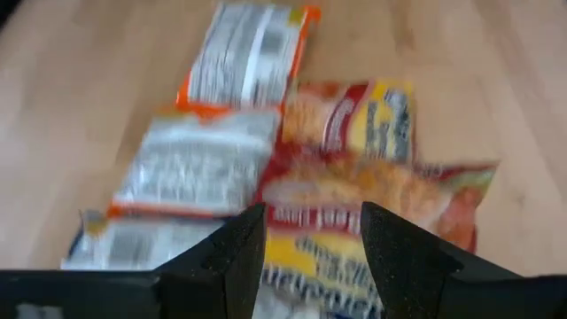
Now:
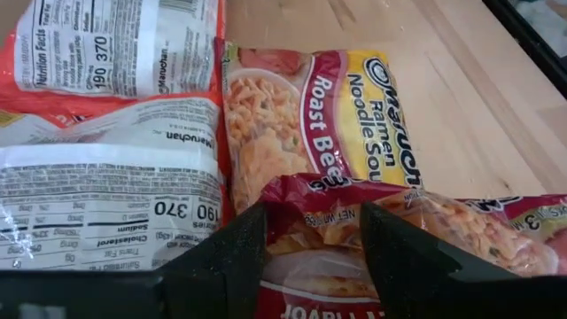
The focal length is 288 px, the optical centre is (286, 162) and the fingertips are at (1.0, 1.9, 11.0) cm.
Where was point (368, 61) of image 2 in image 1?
[387, 92]
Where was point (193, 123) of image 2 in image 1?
[265, 125]
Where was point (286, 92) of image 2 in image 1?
[320, 112]
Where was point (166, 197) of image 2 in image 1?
[240, 161]
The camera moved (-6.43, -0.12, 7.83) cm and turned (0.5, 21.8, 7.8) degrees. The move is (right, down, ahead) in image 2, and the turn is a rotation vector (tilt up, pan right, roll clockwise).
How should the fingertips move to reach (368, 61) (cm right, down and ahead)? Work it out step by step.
In image 1: (387, 92)
Lens distortion: small
Without the rotation = (387, 92) rotated by (-0.5, -21.8, -7.8) degrees = (264, 93)
Disparity in x = 264 - 368 = -104 px
Pixels from centre = 264 - 286 = -22 px
Depth = (focal length * move right - pixels from centre * move ahead) / disparity = (288 * (-6.43) - (-22) * 7.83) / (-104) = (-1851.84 - (-172.26)) / (-104) = -1679.58 / (-104) = 16.1 cm
Right of the camera = (x - centre x) * depth / focal length = (368 - 286) * 16.1 / 288 = 4.6 cm
Down from the camera = (y - centre y) * depth / focal length = (61 - 162) * 16.1 / 288 = -5.6 cm
From the fingertips = (right, down, depth) - fingertips = (4.6, -5.6, 16.1) - (1.0, 1.9, 11.0) = (3.6, -7.5, 5.1) cm
Between the fingers? no
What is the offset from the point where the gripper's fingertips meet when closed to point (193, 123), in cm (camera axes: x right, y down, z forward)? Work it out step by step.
In image 1: (265, 125)
Lens distortion: small
Without the rotation = (265, 125) rotated by (-0.5, -21.8, -7.8) degrees = (141, 135)
Disparity in x = 141 - 193 = -52 px
Pixels from centre = 141 - 286 = -145 px
Depth = (focal length * move right - pixels from centre * move ahead) / disparity = (288 * (-6.43) - (-145) * 7.83) / (-52) = (-1851.84 - (-1135.35)) / (-52) = -716.49 / (-52) = 13.8 cm
Right of the camera = (x - centre x) * depth / focal length = (193 - 286) * 13.8 / 288 = -4.5 cm
Down from the camera = (y - centre y) * depth / focal length = (123 - 162) * 13.8 / 288 = -1.9 cm
From the fingertips = (right, down, depth) - fingertips = (-4.5, -1.9, 13.8) - (1.0, 1.9, 11.0) = (-5.5, -3.8, 2.8) cm
Between the fingers? no
